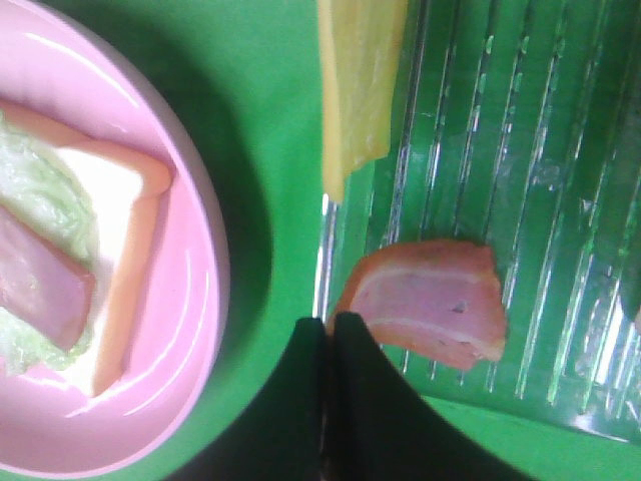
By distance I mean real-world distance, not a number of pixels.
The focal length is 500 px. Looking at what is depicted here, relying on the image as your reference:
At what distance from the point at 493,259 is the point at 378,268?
0.042 m

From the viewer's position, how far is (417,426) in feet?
0.239

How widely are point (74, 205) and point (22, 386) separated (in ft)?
0.372

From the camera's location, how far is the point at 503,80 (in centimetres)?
16.9

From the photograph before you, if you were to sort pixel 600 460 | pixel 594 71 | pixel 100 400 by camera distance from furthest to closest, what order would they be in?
pixel 100 400, pixel 600 460, pixel 594 71

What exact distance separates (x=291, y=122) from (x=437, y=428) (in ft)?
0.460

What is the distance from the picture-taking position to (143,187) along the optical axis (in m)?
0.191

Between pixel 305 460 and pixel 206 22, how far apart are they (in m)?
0.171

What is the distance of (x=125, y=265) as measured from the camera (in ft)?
0.667

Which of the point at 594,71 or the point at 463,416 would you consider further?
the point at 463,416

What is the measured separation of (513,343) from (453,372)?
0.085ft

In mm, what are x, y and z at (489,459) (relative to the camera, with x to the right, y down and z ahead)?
(21, 30, 64)

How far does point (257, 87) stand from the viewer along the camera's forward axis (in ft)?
0.630

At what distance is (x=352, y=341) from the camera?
0.102 metres

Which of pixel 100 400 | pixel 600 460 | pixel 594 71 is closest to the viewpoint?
pixel 594 71

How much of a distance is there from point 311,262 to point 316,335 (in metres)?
0.098

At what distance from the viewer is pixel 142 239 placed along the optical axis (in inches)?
8.07

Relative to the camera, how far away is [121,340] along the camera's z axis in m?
0.222

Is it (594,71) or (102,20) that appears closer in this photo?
(594,71)

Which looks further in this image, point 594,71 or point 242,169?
point 242,169

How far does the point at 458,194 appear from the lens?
182 mm

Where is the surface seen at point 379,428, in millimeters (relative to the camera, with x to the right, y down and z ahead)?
(8, 29, 72)

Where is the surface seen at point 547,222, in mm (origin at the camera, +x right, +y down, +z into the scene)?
(79, 0, 176)
